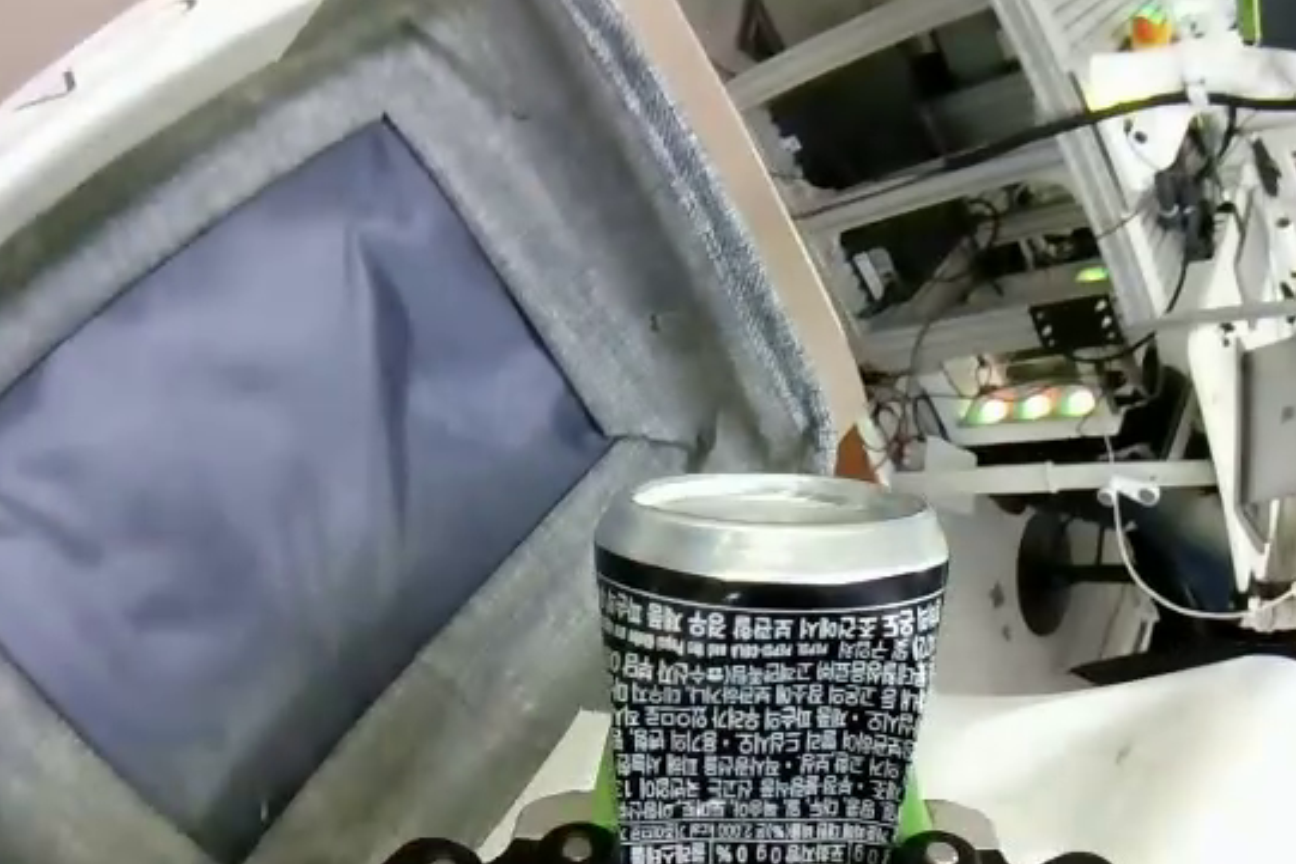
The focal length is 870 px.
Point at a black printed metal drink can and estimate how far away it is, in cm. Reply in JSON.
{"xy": [770, 601], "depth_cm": 9.9}
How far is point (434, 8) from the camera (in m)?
0.23
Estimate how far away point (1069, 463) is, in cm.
160.2
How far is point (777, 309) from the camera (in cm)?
27.9
